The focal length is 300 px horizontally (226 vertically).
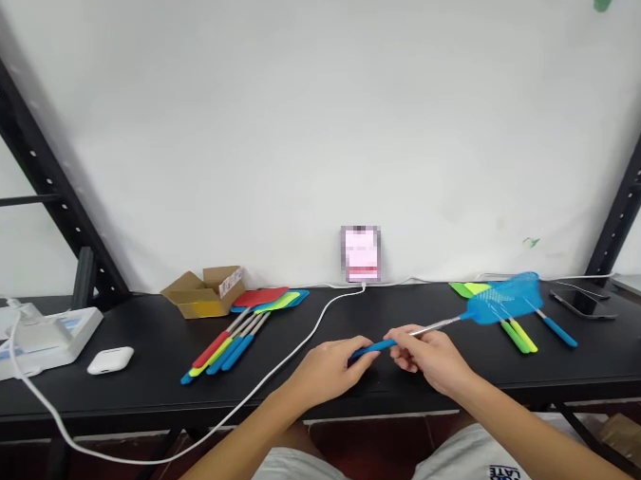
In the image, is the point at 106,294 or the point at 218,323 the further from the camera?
the point at 106,294

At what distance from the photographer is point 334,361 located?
1.146 feet

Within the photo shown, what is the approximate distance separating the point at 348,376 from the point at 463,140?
2.027 feet

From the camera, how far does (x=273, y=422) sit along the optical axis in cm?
29.4

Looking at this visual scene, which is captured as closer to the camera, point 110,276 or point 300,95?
point 300,95

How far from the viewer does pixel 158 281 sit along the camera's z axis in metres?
0.822

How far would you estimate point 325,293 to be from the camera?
73.2 cm

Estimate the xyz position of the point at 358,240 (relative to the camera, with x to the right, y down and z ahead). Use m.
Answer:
(0.092, 0.003, 0.699)

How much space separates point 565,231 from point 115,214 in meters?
1.013

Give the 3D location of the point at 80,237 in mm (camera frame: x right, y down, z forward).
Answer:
(-480, 3, 753)

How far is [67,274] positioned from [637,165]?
53.18 inches

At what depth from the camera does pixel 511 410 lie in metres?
0.250

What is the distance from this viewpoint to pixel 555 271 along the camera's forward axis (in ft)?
2.158

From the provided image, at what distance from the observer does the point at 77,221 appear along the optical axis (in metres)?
0.738

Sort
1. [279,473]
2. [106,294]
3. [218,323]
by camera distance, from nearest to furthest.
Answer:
[279,473]
[218,323]
[106,294]

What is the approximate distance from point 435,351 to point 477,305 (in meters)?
0.101

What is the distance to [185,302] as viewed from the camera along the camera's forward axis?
2.037ft

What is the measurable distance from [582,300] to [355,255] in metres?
0.672

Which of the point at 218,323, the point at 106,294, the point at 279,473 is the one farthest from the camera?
the point at 106,294

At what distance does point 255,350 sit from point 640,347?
642 millimetres

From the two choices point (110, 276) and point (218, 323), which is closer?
point (218, 323)

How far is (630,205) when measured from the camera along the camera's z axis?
0.566m

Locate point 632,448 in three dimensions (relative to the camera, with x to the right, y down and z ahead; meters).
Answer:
(0.896, 0.797, 0.607)
